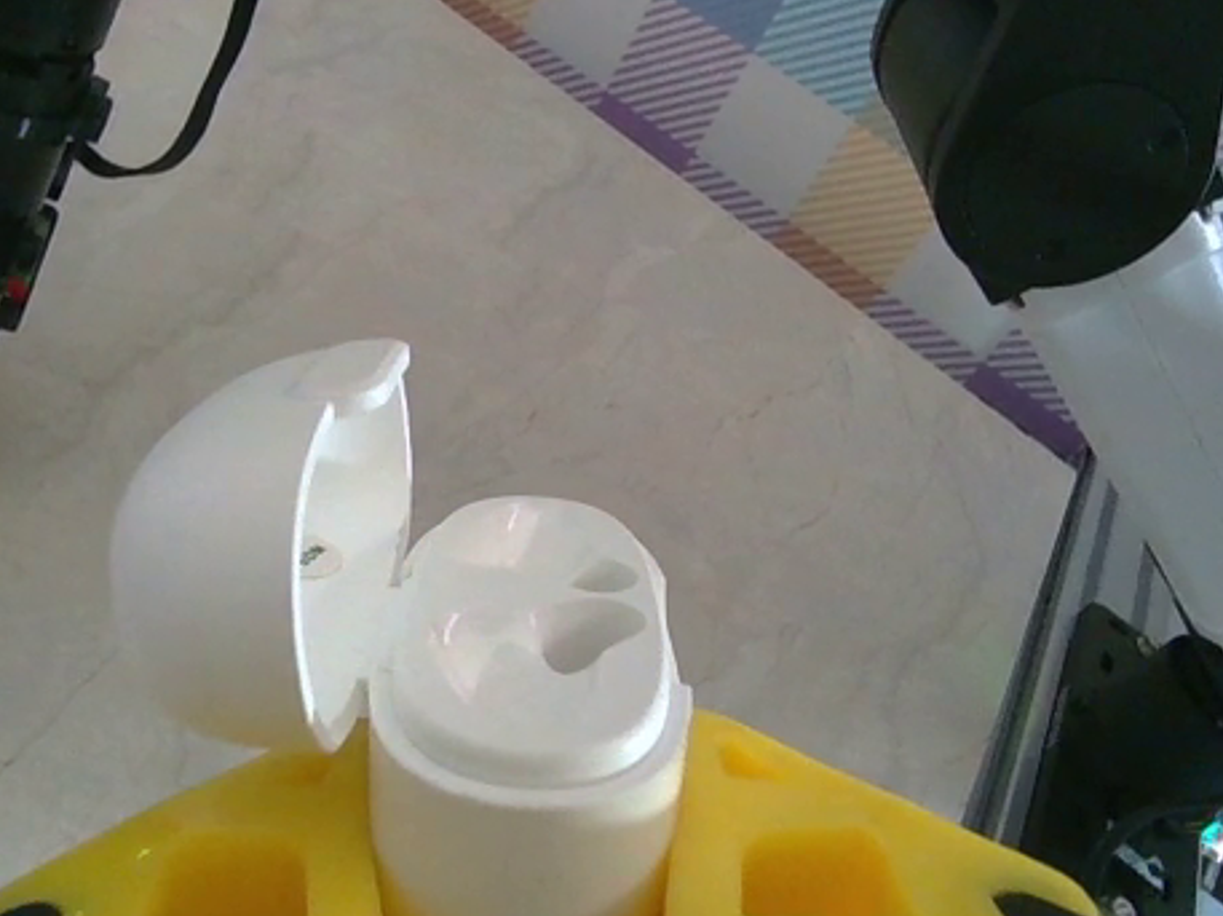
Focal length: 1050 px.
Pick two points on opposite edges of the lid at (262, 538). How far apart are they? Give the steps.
Actual size ~ 2.6 cm
Edge pixels: (262, 370), (262, 745)
Size in pixels = 745 - 370 = 375 px
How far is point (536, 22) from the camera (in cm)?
84.9
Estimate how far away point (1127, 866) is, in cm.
42.3
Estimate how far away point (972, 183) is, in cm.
25.2
